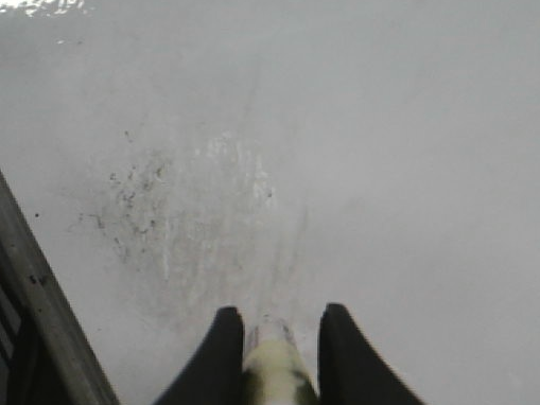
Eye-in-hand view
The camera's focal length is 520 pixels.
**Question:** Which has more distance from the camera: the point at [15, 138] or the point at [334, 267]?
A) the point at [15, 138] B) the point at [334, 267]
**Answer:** A

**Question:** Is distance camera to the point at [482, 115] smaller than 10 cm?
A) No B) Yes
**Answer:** A

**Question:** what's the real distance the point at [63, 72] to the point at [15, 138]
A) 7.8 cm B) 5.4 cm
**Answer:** B

